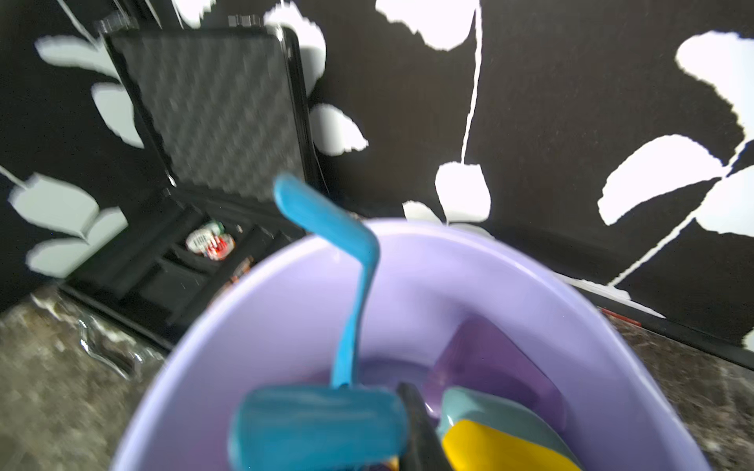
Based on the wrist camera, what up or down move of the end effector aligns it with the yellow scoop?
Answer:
Down 0.041 m
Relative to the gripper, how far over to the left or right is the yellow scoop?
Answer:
Right 0.044 m
